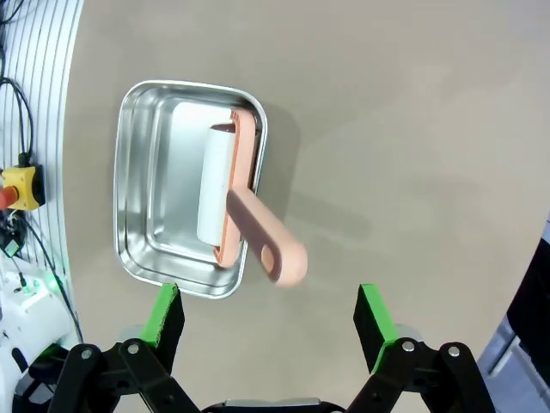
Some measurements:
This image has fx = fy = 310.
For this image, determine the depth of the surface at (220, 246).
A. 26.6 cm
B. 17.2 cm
A.
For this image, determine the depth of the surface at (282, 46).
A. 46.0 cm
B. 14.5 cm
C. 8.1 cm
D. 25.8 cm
D.
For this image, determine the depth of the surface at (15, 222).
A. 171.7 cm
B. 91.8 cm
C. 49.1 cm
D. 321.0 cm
C.
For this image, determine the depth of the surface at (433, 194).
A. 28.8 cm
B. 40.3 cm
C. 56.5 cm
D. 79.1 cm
A.
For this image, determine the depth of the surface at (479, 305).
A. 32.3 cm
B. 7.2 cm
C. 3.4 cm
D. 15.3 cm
A.
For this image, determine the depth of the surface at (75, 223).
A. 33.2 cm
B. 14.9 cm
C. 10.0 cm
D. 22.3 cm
A.
